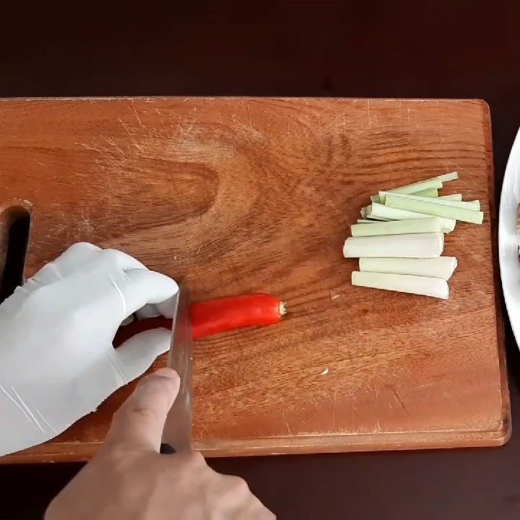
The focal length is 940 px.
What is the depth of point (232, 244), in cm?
66.2
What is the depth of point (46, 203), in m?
0.67
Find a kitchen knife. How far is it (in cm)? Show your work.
Pixel: (184, 370)
Endpoints: (177, 452), (184, 282)
Size in pixels = √((184 − 177)² + (452 − 282)²) = 170 px
True size ≈ 10.7 cm
Distance from the camera = focal length × true size / size in pixels = 940 × 10.7 / 170 = 59.2 cm
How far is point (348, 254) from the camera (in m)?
0.66
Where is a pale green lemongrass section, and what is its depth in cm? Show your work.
Pixel: (433, 208)
Endpoints: (387, 199), (483, 219)
Size in pixels = √((483 − 387)² + (219 − 199)²) = 98 px
True size ≈ 6.8 cm
Distance from the camera = focal length × true size / size in pixels = 940 × 6.8 / 98 = 65.2 cm
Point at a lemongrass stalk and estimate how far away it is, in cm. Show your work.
Pixel: (402, 284)
Endpoints: (351, 277), (449, 290)
Size in pixels = √((449 − 351)² + (290 − 277)²) = 99 px
True size ≈ 6.8 cm
Distance from the camera = focal length × true size / size in pixels = 940 × 6.8 / 99 = 64.6 cm
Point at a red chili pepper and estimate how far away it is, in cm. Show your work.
Pixel: (216, 316)
Endpoints: (116, 334), (284, 305)
Size in pixels = √((284 − 116)² + (334 − 305)²) = 170 px
True size ≈ 11.5 cm
Distance from the camera = focal length × true size / size in pixels = 940 × 11.5 / 170 = 63.6 cm
